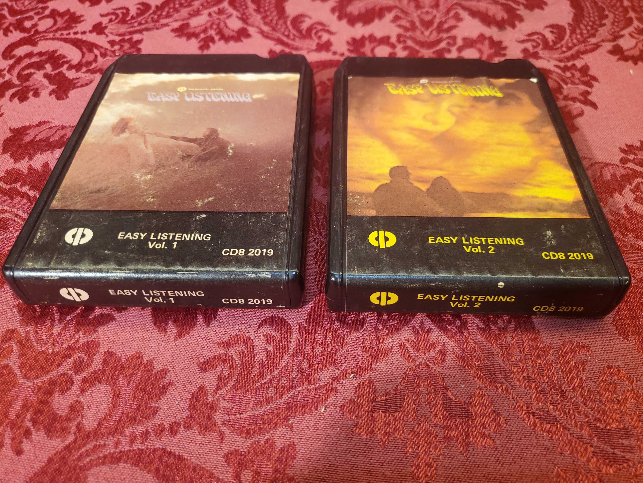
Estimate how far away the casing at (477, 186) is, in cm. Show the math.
Edge pixels: (326, 274), (629, 274)
Physical size ≈ 13.3 cm
Size in pixels = 629 − 326 = 303 px
Focal length ≈ 480 px
Distance = focal length × physical size ÷ size in pixels = 480 × 13.3 ÷ 303 = 21.1 cm
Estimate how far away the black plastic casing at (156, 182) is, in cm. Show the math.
Edge pixels: (1, 269), (304, 267)
Physical size ≈ 13.3 cm
Size in pixels = √((304 − 1)² + (269 − 267)²) = 303 px
Distance = focal length × physical size ÷ size in pixels = 480 × 13.3 ÷ 303 = 21.1 cm
